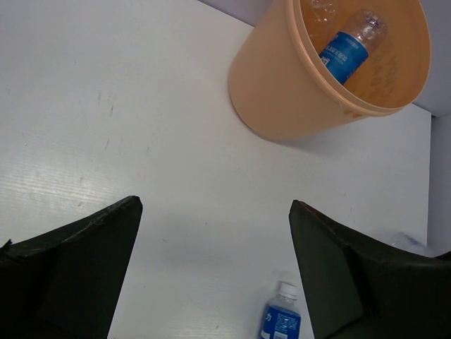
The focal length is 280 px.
Query: Estimate the distance from the camera to the bottle @ column 363, row 32.
Result: 418 millimeters
Query: Relative to the hand, does the bottle @ column 363, row 32 fall on the left or right?
Result: right
